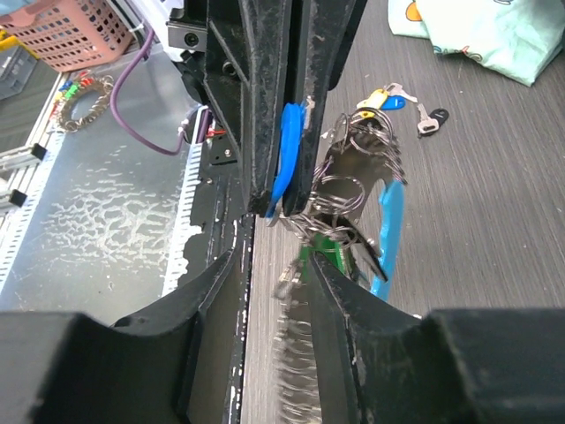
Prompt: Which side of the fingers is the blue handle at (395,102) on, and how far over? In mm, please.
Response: 167 mm right

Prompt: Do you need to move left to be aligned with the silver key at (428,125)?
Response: no

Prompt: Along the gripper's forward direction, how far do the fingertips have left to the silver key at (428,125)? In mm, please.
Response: about 296 mm

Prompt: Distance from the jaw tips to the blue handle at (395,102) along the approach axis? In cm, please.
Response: about 35.3 cm

